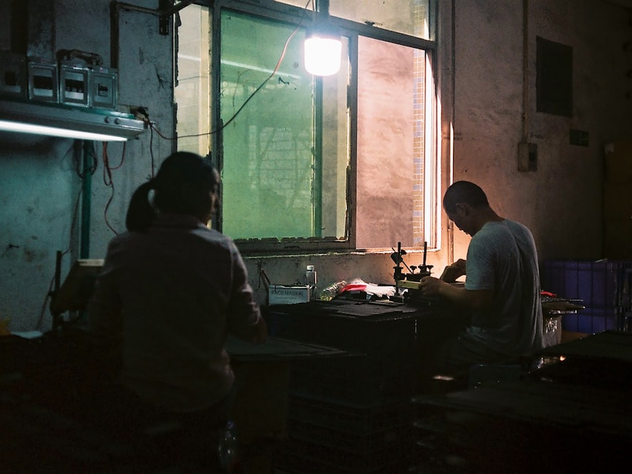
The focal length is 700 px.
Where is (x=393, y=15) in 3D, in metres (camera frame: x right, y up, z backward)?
(0.70, 2.00, -6.32)

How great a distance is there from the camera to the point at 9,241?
3.98 m

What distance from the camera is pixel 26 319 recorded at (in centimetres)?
404

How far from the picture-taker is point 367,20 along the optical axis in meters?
6.05

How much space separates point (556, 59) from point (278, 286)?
190 inches

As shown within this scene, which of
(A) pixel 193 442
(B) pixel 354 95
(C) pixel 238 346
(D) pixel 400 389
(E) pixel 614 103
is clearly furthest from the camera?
(E) pixel 614 103

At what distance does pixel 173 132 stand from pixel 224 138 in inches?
19.2

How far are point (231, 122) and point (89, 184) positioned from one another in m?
1.27

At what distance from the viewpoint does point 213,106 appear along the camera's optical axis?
494 centimetres

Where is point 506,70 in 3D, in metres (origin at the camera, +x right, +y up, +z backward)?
(1.95, 1.71, -7.19)

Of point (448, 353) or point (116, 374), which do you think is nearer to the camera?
point (116, 374)

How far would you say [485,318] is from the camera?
13.6 ft

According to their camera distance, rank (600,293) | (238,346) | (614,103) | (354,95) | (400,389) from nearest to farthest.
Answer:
(238,346) < (400,389) < (354,95) < (600,293) < (614,103)

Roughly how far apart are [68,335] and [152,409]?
0.96 meters

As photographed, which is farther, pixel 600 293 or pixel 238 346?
pixel 600 293

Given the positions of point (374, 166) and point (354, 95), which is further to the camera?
point (374, 166)

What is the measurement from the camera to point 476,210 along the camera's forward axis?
14.5 ft

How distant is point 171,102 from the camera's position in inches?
182

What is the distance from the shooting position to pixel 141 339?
101 inches

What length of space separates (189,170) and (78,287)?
33.5 inches

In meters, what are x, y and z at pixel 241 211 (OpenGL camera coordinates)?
(-0.55, 0.19, -5.18)

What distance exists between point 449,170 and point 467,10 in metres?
1.59

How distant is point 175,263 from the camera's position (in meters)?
2.57
